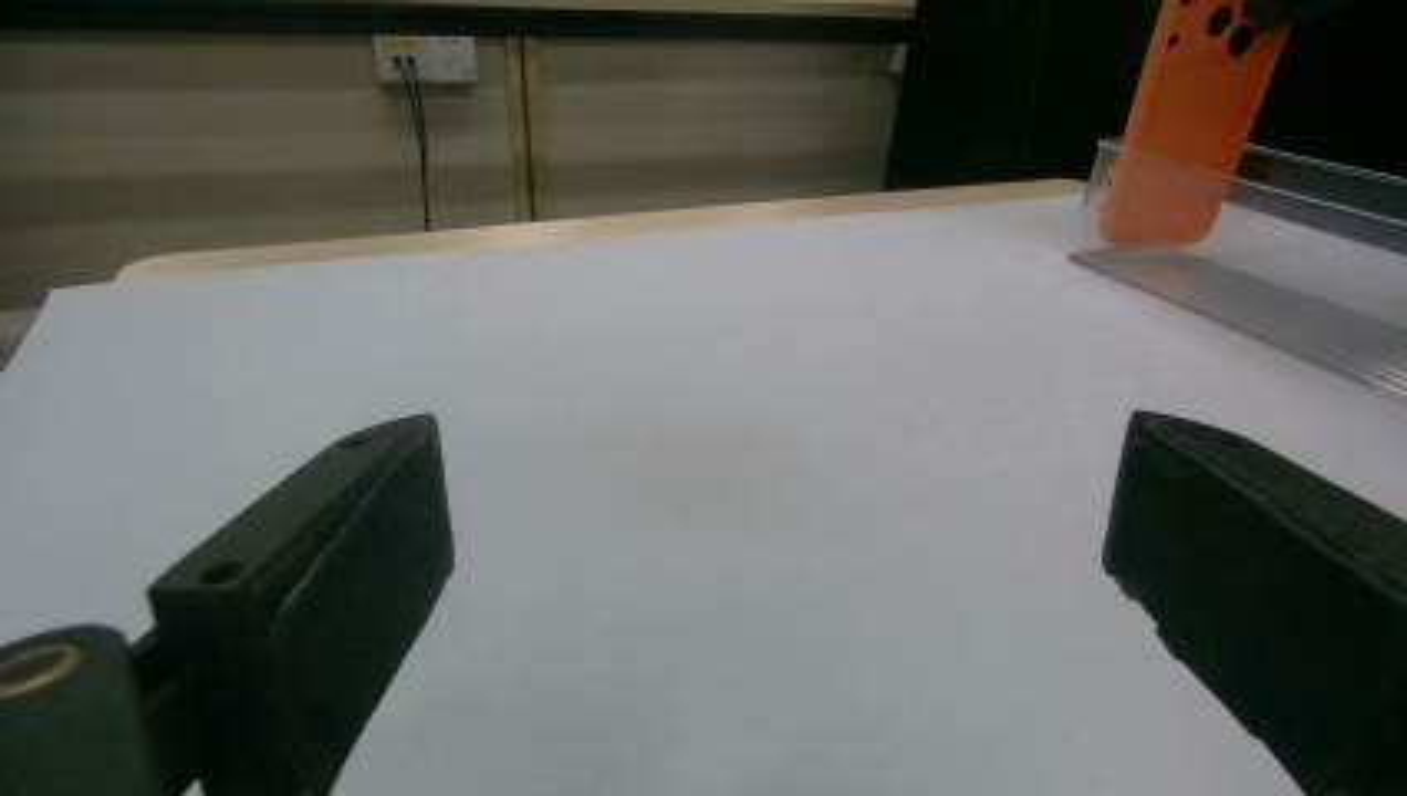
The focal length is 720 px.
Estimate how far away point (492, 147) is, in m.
1.44
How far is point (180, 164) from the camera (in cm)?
121.3
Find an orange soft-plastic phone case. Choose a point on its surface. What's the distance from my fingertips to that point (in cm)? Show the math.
Where the fingertips would meet: pixel (765, 446), depth ≈ 11.4 cm
Orange soft-plastic phone case: pixel (1209, 64), depth ≈ 40.8 cm
Forward = object depth - fingertip depth = 40.8 - 11.4 = 29.4 cm
Right of the fingertips ≈ 27.9 cm
Down from the fingertips ≈ -19.9 cm
Total distance = √(forward² + right² + down²) = √(29.4² + 27.9² + (-19.9)²) = 45.2 cm
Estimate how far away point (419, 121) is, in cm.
134.9
